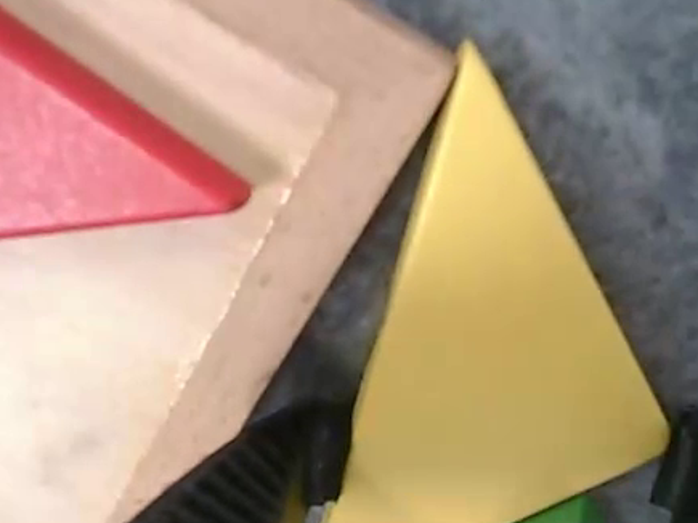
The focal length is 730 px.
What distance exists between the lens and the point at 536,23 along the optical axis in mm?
90

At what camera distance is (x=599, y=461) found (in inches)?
4.26

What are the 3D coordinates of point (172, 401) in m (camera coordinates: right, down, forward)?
(-0.027, 0.022, 0.114)

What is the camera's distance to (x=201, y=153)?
0.317ft

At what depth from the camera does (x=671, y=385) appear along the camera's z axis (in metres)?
0.11

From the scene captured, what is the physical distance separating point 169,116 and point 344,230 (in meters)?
0.03

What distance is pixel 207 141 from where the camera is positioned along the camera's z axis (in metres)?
0.10

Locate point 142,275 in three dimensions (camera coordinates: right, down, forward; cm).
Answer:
(-3.0, 0.2, 10.7)

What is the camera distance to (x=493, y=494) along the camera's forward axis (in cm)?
11.3

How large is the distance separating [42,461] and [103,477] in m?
0.01

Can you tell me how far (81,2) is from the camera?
92mm

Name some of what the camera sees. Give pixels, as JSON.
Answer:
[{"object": "yellow triangle", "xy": [499, 340]}]

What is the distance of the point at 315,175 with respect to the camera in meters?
0.09

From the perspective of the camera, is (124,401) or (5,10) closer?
(5,10)

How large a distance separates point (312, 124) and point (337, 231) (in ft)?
0.05

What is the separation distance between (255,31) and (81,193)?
30 millimetres

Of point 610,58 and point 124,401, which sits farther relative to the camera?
point 124,401

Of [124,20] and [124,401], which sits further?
[124,401]
